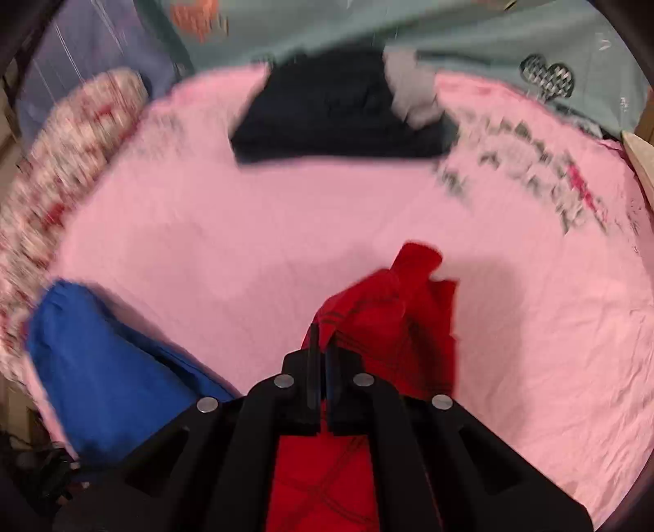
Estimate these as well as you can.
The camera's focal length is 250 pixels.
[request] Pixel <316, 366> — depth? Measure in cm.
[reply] 8.5 centimeters.
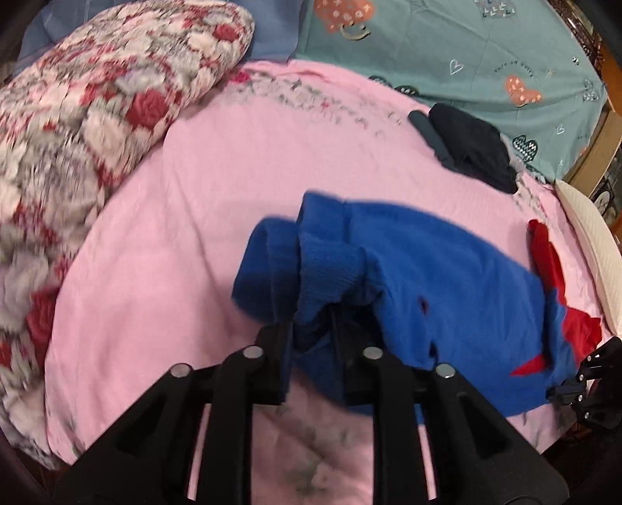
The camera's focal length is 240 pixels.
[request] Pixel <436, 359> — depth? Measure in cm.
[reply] 13.5 centimeters.
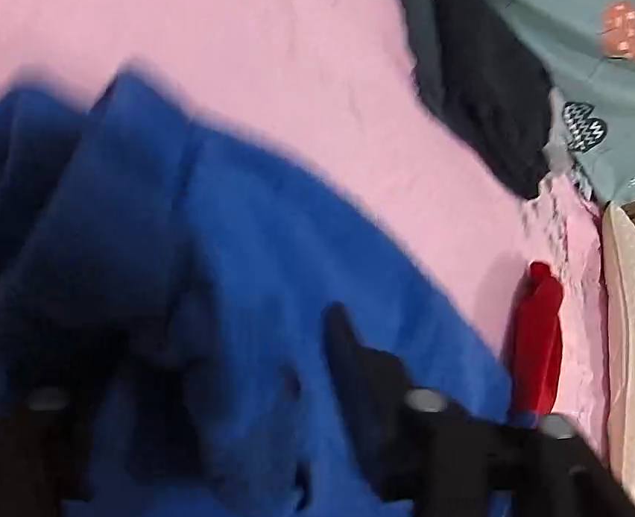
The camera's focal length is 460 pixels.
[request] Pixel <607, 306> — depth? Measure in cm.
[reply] 89.8 centimeters.
